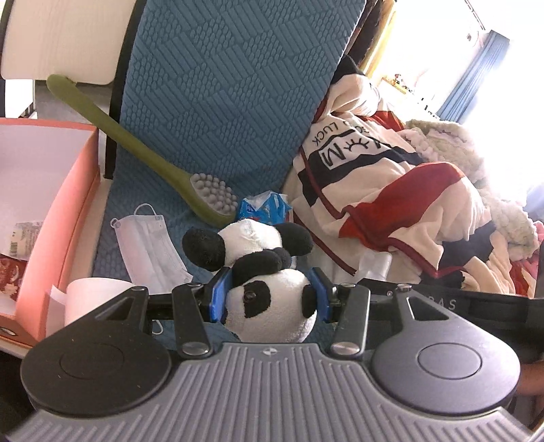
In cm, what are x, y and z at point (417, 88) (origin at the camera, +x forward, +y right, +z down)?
(229.0, 163.4, -142.8)

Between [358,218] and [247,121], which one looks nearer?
[358,218]

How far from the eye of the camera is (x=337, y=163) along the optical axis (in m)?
0.446

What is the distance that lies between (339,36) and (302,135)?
0.216 m

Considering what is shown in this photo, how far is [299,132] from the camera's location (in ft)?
1.598

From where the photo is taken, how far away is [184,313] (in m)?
0.079

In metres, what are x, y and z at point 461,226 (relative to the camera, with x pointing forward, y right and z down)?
(0.352, 0.326, 0.020)

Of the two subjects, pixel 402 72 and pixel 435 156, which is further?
pixel 402 72

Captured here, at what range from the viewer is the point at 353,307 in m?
0.084

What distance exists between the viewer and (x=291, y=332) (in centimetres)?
12.6

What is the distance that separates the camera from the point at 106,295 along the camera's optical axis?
8.09 inches

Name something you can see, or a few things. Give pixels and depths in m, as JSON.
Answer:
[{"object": "green long-handled brush", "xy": [163, 167], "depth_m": 0.394}, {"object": "open orange box", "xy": [65, 211], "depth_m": 0.247}, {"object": "white face mask", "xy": [150, 241], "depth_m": 0.362}, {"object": "white roll", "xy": [92, 292], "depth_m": 0.200}, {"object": "blue textured mat", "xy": [218, 102], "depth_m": 0.406}, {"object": "plush panda", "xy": [264, 272], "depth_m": 0.136}]

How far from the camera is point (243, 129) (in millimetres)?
457

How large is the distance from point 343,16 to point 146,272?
1.756ft

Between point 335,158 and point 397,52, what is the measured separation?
2500 millimetres

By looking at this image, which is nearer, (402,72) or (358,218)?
(358,218)

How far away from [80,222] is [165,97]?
9.59 inches

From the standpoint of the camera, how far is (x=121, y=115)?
1.158ft
